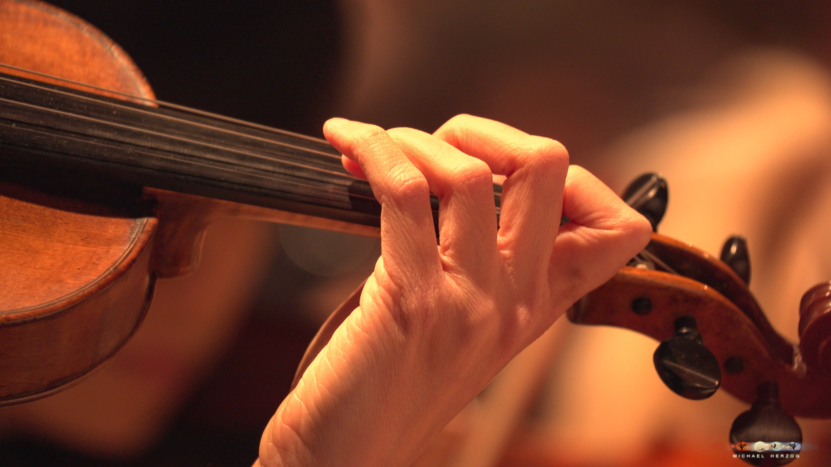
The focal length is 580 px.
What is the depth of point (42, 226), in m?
0.17
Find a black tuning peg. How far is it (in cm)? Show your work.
Pixel: (687, 362)
Opposite edges: (675, 320), (702, 398)
Size in the image = √((702 − 675)² + (398 − 320)²) = 83 px
True size ≈ 2.5 cm
Distance from the camera = focal length × true size / size in the image = 580 × 2.5 / 83 = 17.5 cm
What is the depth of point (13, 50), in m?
0.20
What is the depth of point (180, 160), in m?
0.18
